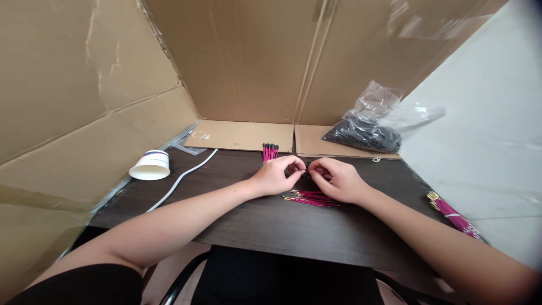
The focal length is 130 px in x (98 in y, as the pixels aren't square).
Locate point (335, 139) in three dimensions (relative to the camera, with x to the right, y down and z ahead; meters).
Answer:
(0.235, -0.061, 0.451)

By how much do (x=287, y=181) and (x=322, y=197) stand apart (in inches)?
4.41

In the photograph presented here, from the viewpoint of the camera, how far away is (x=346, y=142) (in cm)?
44.7

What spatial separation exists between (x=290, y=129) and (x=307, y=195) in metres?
0.325

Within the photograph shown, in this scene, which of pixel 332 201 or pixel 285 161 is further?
pixel 332 201

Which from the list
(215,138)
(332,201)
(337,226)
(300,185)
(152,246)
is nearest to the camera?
(152,246)

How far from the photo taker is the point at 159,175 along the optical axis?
342 mm

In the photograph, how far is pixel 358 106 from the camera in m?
0.407

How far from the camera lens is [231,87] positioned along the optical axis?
43.4 centimetres

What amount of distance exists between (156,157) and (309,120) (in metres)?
0.525

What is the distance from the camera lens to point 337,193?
262 mm

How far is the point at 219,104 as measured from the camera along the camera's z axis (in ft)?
1.623

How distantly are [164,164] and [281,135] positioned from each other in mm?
373

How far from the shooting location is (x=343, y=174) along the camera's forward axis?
0.260 m

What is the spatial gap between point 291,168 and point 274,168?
0.084m

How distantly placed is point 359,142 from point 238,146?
384 millimetres

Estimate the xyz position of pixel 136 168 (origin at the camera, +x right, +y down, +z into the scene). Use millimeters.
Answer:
(-303, 47, 316)

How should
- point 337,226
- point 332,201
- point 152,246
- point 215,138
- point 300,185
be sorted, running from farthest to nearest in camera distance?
1. point 215,138
2. point 300,185
3. point 332,201
4. point 337,226
5. point 152,246

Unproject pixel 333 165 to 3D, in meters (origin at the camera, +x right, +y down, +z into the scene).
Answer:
(0.139, 0.032, 0.276)

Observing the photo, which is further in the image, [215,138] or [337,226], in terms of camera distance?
[215,138]

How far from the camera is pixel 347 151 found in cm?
44.2

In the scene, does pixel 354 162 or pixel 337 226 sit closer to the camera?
pixel 337 226

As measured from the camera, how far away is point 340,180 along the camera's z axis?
260 millimetres
